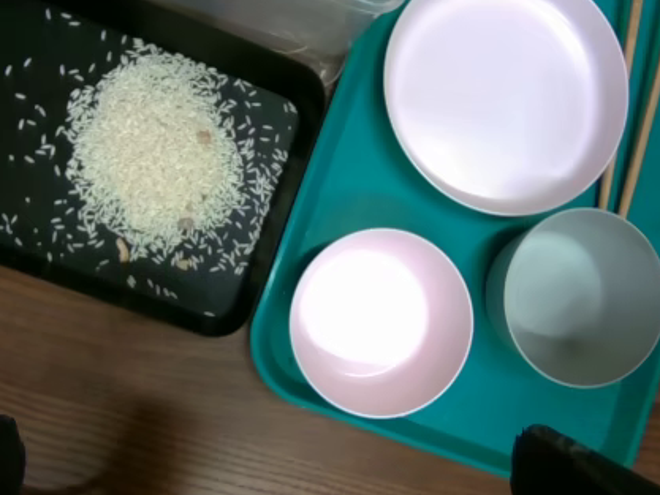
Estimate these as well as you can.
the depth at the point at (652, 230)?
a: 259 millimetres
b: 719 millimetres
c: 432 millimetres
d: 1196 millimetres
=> c: 432 millimetres
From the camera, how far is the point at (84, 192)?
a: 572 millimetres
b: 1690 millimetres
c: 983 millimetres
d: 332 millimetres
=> d: 332 millimetres
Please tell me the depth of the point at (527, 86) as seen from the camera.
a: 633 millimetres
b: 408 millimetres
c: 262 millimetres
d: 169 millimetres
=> b: 408 millimetres
